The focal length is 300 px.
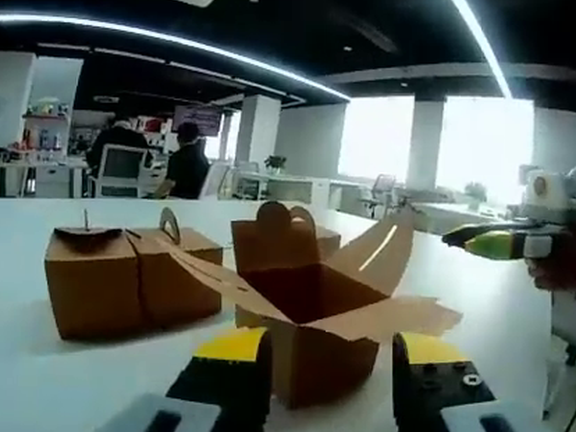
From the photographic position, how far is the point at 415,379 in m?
0.075

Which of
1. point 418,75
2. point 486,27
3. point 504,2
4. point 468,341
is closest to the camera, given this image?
point 468,341

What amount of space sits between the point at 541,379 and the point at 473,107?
15.695ft

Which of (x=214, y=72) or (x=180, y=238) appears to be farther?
(x=214, y=72)

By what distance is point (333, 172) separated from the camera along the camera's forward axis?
5.541 meters

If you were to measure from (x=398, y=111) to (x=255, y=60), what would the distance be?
2586 mm

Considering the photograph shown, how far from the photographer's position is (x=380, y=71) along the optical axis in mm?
4135

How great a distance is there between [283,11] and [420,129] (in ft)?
9.773

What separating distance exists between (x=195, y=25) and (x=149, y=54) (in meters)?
1.587

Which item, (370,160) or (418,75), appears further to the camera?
(370,160)

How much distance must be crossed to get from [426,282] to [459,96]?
472.4 cm

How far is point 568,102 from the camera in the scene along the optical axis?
2.549m

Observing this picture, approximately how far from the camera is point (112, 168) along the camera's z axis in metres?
2.321

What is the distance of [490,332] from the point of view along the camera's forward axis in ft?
0.976

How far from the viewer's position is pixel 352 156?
528.7 centimetres

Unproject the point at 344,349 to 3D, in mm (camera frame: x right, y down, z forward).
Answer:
(41, 103, 206)

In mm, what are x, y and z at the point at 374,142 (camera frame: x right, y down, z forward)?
(1545, -1319, 4983)

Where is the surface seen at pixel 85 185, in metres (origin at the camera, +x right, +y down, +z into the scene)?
(-2.386, -0.310, 2.825)

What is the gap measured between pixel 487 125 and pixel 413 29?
2.036 metres

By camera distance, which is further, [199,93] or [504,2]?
[199,93]

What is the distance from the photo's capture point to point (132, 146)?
7.953 feet

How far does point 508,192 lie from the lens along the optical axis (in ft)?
11.248

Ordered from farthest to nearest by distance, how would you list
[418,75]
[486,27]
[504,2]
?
[418,75]
[486,27]
[504,2]
